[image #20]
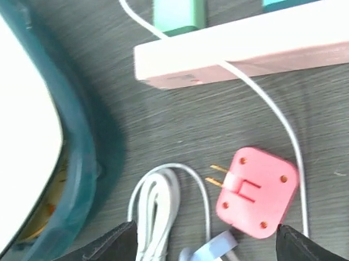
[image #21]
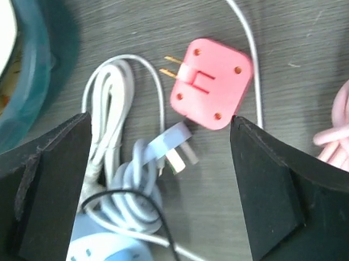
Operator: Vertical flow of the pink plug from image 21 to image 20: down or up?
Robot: down
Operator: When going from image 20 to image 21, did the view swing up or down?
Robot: down
